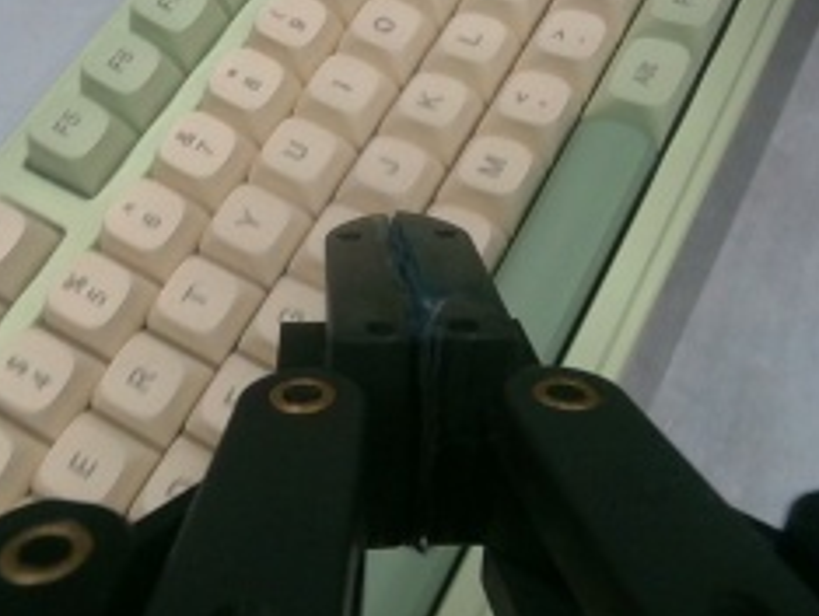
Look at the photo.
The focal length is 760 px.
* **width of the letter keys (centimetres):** 1.7
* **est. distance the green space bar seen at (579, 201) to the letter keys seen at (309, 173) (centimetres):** 5.4
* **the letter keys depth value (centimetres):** 15.7
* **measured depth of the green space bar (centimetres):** 14.9
